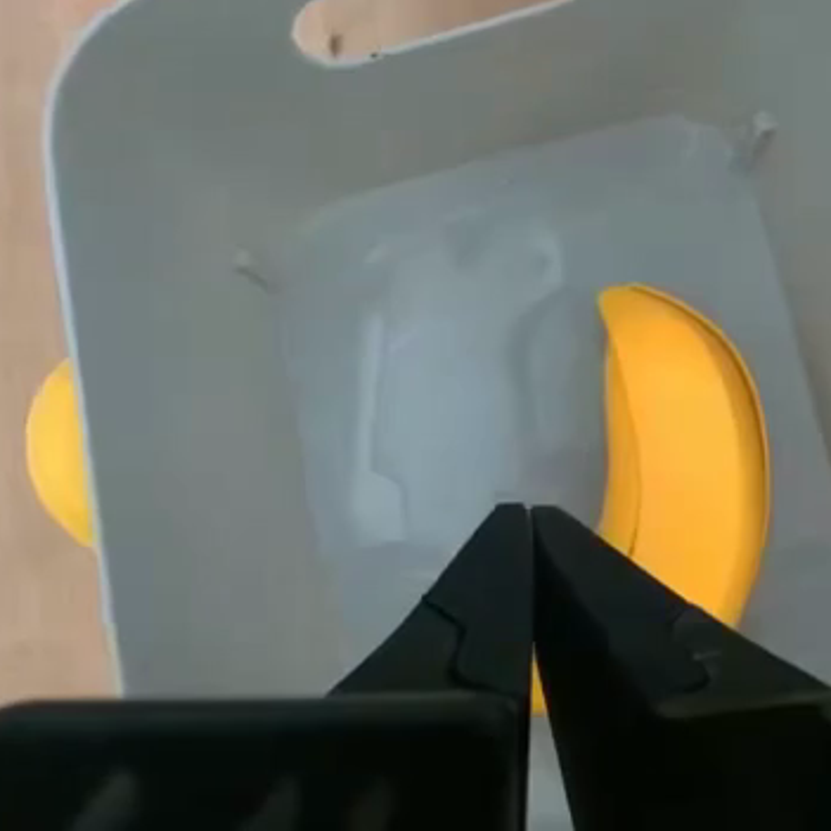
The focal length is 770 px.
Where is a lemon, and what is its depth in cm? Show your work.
Location: (58, 455)
Edges: (44, 377), (65, 532)
Size in pixels = sqrt((65 - 44)^2 + (532 - 377)^2) = 156 px
True size ≈ 3.5 cm
Depth = focal length * true size / size in pixels = 770 * 3.5 / 156 = 17.3 cm
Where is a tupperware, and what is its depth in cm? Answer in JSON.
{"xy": [176, 290], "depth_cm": 15.4}
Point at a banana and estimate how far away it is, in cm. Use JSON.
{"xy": [675, 462], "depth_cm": 14.8}
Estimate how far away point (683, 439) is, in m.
0.149
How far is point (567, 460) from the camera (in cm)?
18.3
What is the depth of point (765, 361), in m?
0.179
